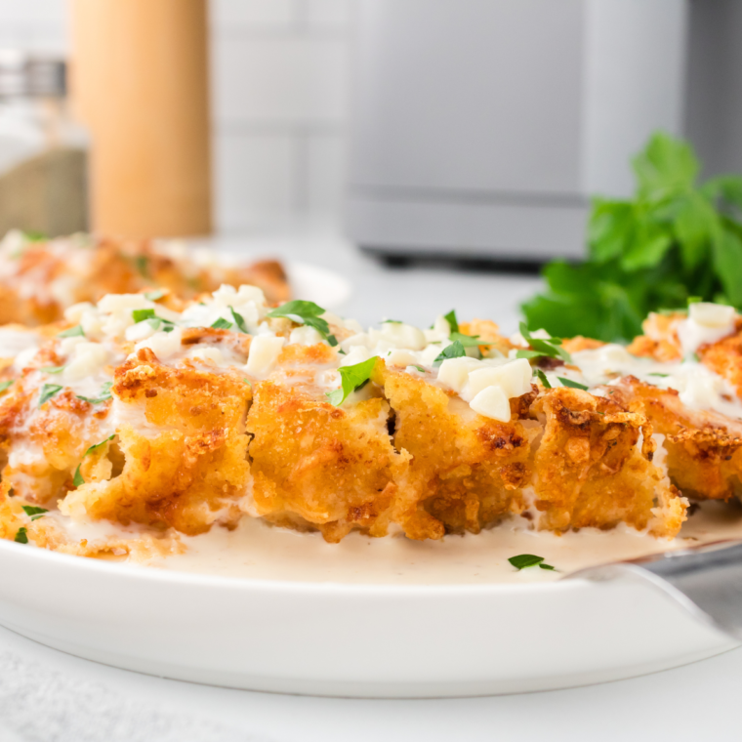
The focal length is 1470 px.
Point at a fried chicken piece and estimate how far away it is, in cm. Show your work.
Position in the image: (172, 450)
Edge pixels: (127, 522), (217, 374)
Apparent size = √((217 − 127)² + (522 − 374)²) = 173 px
Physical size ≈ 3.7 cm
Depth = focal length × physical size / apparent size = 1470 × 3.7 / 173 = 31.4 cm
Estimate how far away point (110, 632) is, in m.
0.274
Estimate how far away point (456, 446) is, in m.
0.313
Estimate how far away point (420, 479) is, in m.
0.313
